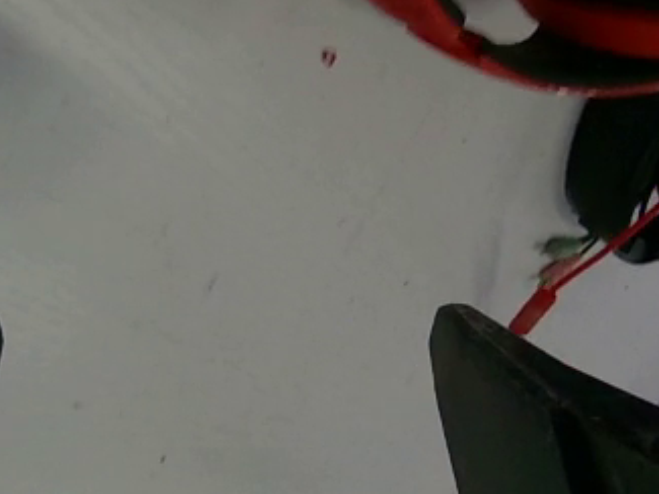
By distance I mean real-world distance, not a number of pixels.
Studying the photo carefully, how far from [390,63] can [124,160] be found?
0.097 meters

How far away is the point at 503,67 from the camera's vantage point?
207 mm

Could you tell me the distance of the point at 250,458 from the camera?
0.312m

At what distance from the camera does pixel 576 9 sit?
211 millimetres

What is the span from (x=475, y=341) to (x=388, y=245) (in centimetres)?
18.3

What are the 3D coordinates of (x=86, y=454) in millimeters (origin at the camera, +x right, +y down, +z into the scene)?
(-74, 63, 236)

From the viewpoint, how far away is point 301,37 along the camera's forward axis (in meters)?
0.215

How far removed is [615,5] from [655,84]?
3.4cm

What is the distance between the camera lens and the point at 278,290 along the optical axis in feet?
0.876

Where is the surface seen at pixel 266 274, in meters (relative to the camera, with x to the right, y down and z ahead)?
(-0.021, 0.009, 0.257)

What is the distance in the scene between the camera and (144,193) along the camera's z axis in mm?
201

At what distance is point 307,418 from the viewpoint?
32.8cm

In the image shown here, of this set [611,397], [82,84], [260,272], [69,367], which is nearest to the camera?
[611,397]

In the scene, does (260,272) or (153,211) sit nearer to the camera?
(153,211)

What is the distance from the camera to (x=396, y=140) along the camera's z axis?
0.274m

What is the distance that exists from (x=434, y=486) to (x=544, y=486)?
1.363 feet

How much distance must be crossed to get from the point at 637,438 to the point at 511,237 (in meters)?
0.308

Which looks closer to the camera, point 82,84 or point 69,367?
point 82,84

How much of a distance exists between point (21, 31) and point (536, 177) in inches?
10.46

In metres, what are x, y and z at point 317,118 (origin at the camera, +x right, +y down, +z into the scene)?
(-0.004, -0.038, 0.237)

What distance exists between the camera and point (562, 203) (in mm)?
408

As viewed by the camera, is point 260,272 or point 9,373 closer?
point 9,373

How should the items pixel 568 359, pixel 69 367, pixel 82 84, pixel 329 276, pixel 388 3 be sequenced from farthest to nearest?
pixel 568 359
pixel 329 276
pixel 69 367
pixel 388 3
pixel 82 84
